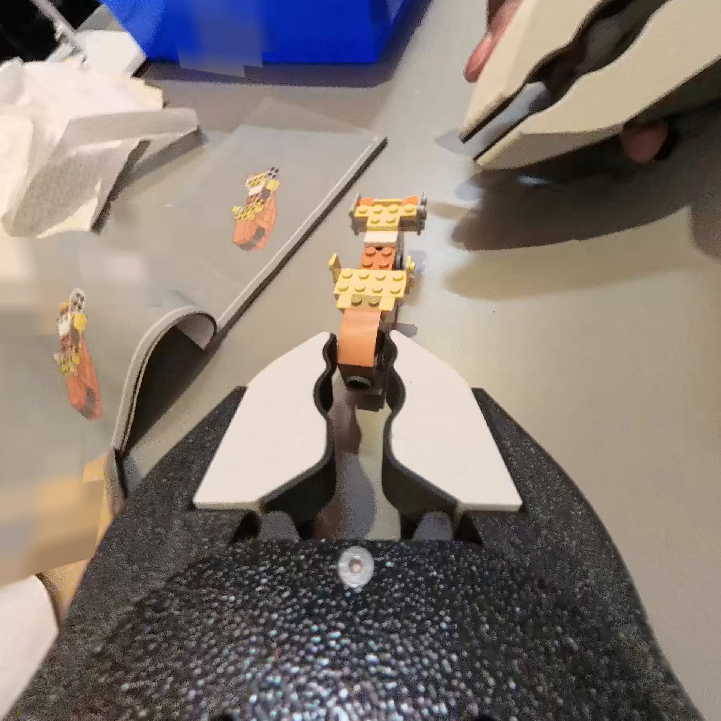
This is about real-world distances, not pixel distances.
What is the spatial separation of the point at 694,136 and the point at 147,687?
308mm

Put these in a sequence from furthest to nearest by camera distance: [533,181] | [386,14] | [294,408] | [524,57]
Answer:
[386,14] → [533,181] → [524,57] → [294,408]

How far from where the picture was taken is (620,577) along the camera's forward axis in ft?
0.170

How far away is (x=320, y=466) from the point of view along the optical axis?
0.228ft

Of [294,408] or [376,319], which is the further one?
[376,319]

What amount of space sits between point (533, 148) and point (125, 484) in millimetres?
269

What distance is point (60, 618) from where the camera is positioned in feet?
0.492

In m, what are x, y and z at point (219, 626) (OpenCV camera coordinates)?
(-0.020, 0.038, 0.043)

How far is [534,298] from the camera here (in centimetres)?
16.3

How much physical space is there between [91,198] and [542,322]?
1.140 feet

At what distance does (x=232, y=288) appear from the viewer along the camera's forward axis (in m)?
0.200

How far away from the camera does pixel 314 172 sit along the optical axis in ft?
0.724

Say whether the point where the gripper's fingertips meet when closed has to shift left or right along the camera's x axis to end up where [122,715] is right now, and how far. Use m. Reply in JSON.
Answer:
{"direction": "left", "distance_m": 0.028}

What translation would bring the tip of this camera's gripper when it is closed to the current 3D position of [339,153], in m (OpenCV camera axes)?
(-0.015, -0.142, 0.079)

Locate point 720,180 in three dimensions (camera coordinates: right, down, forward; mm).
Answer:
(194, -97, 163)

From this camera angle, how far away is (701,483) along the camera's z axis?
0.124m

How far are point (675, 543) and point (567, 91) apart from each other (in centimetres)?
18.5

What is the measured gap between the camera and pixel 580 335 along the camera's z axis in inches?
6.00

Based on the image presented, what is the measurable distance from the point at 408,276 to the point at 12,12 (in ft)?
6.684

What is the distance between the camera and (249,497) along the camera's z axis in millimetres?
63

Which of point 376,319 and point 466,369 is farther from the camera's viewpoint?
point 466,369

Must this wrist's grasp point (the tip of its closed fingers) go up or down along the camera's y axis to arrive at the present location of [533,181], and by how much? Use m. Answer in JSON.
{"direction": "up", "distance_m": 0.100}

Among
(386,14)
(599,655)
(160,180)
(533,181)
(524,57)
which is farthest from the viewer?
(160,180)

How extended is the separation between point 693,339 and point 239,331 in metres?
0.239

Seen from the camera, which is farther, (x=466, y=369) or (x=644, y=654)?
(x=466, y=369)

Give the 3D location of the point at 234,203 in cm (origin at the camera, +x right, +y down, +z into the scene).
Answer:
(-9.4, -11.7, 22.7)

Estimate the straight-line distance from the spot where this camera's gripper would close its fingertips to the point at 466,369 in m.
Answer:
0.060
